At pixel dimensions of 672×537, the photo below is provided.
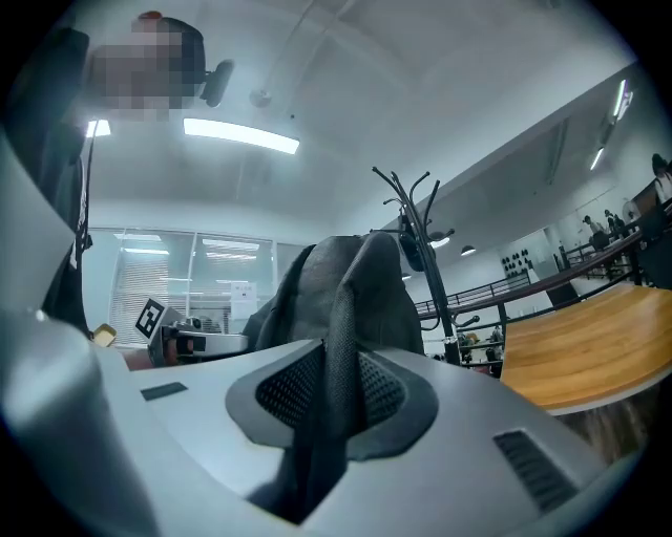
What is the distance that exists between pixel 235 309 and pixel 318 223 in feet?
6.296

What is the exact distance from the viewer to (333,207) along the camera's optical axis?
2.975 m

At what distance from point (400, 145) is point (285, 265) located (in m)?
2.334

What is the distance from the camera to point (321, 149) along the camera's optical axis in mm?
2093

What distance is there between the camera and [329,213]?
3.047 meters

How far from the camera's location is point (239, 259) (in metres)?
1.900

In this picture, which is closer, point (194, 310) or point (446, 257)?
point (194, 310)

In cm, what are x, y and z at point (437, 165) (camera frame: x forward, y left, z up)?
(138.6, -105.2, 104.6)

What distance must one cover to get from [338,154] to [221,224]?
201.7cm

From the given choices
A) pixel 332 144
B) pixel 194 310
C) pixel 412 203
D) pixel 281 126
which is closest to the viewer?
pixel 412 203

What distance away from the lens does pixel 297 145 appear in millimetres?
1388

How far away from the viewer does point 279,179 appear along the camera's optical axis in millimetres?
2293

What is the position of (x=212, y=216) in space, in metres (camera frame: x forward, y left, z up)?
(1.824, 1.755, 0.642)

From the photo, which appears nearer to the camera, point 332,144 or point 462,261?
point 332,144

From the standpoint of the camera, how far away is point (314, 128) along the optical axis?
1.833 meters

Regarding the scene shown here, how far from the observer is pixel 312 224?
273.1 cm

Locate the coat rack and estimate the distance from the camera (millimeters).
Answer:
(412, 211), 597 millimeters

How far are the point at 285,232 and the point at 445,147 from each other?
2.395 metres

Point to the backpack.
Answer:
(336,284)
